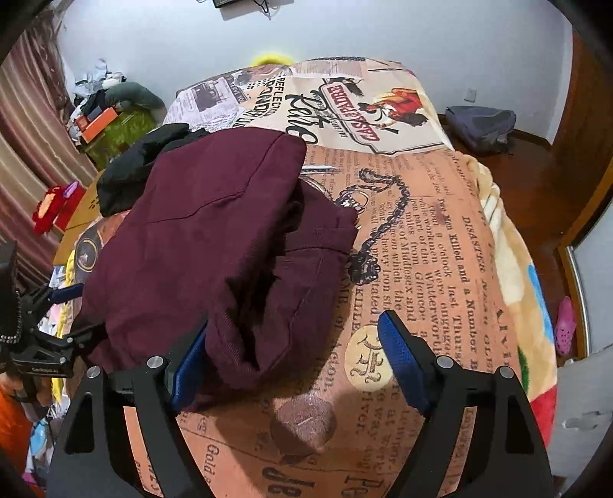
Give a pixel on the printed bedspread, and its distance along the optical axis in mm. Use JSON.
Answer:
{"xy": [441, 268], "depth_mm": 159}

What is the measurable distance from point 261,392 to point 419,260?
0.486 feet

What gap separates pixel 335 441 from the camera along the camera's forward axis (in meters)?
0.098

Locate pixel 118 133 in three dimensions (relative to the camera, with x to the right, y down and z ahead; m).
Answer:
(-1.212, -0.807, 1.086)

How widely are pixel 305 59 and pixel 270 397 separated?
1.514 meters

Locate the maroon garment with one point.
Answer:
(215, 249)

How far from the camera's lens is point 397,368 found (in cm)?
8.3

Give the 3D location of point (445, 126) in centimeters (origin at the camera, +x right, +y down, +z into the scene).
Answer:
(93.2, -80.7, 112.3)

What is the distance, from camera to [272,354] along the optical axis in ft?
0.344

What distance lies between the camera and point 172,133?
0.434 metres

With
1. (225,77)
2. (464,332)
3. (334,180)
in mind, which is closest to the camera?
(464,332)

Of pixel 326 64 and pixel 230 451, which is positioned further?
pixel 326 64

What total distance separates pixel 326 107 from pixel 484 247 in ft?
1.497

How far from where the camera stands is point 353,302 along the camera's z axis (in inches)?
6.05

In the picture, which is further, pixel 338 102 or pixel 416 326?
pixel 338 102

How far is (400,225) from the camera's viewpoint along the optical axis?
0.654 ft

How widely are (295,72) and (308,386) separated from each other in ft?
2.251

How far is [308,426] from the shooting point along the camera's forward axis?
106mm

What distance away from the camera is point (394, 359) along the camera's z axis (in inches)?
3.40
